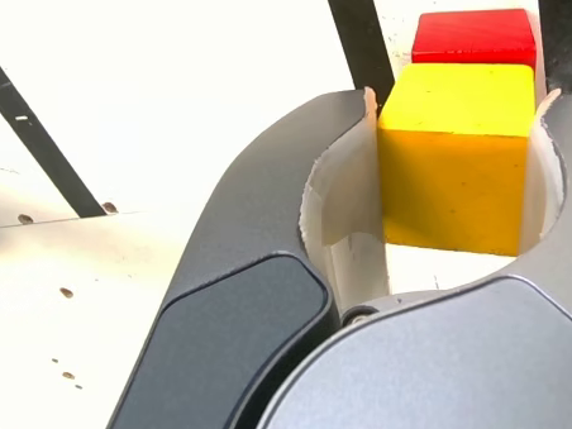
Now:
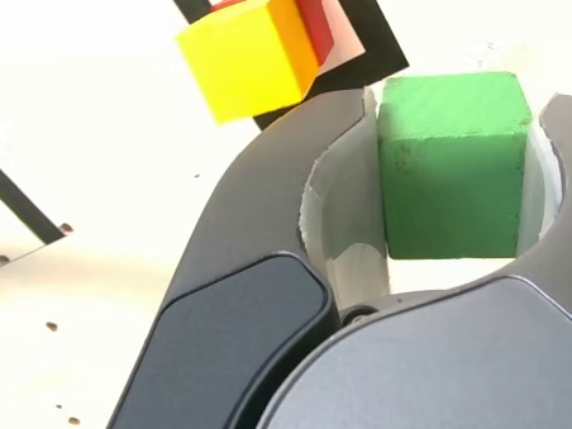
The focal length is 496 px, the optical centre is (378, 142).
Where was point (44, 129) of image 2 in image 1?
[111, 101]
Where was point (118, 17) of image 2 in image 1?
out of view
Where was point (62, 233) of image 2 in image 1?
[104, 211]
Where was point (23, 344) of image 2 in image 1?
[29, 300]
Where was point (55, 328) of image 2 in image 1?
[69, 295]
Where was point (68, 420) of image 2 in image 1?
[62, 373]
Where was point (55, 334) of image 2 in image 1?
[68, 301]
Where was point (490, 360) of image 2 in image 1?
on the gripper
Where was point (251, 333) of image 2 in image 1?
on the gripper
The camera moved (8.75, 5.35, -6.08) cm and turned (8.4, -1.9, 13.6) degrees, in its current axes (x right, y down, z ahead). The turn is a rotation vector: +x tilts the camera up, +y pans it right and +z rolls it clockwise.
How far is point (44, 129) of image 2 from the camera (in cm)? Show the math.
Match in image 1: (111, 101)
Lens distortion: small
Corrected for the turn = (111, 101) rotated by (-8.4, 1.9, -13.6) degrees = (136, 235)
Disparity in y = 235 - 129 = 106 px
Pixels from centre = 235 - 142 = 93 px
Depth = (focal length * move down - pixels from centre * move ahead) / disparity = (496 * 5.35 - 93 * (-6.08)) / 106 = (2653.6 - (-565.44)) / 106 = 3219.04 / 106 = 30.4 cm
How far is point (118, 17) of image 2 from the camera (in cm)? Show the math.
Match in image 1: out of view, so can't triangulate
Depth ≈ 27.1 cm
